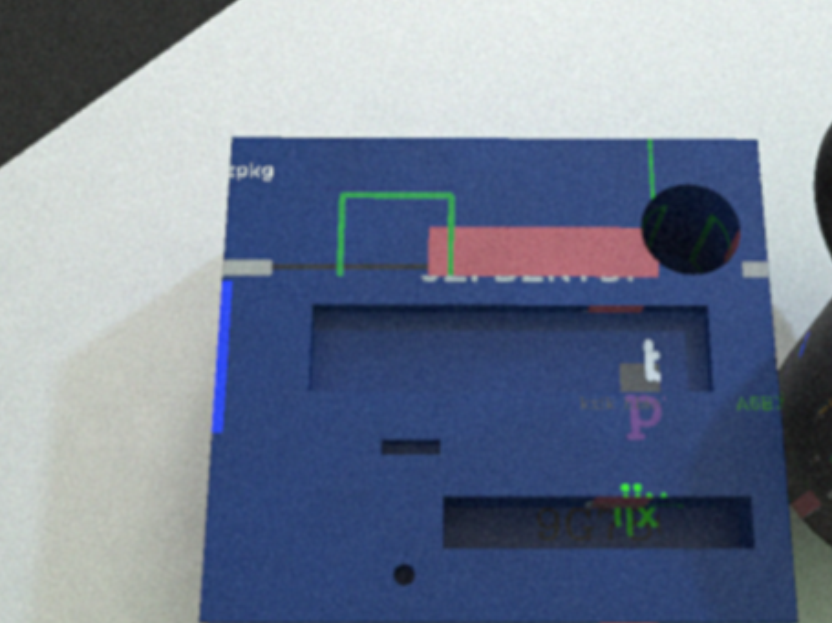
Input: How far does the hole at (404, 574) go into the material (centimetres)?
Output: 1.0
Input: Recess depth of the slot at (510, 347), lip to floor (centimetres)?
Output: 0.6
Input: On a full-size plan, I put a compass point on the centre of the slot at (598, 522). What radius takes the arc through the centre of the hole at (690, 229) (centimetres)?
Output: 8.9
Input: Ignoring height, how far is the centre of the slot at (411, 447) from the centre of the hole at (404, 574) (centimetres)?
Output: 3.4
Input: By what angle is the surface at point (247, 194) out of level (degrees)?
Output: 0
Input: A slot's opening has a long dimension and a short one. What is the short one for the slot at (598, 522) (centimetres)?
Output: 1.4
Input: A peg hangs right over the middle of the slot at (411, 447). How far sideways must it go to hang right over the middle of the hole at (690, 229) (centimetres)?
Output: 10.2
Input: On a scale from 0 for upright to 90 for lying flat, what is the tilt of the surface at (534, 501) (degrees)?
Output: 4
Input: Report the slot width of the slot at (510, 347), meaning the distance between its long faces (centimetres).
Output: 2.5
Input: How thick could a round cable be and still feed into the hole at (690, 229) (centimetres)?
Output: 2.9
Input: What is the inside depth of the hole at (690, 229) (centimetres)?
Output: 4.7
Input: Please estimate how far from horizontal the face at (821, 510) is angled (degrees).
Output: 88
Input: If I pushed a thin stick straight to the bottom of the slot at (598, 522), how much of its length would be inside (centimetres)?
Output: 1.6
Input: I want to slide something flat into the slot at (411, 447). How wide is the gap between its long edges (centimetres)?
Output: 0.4
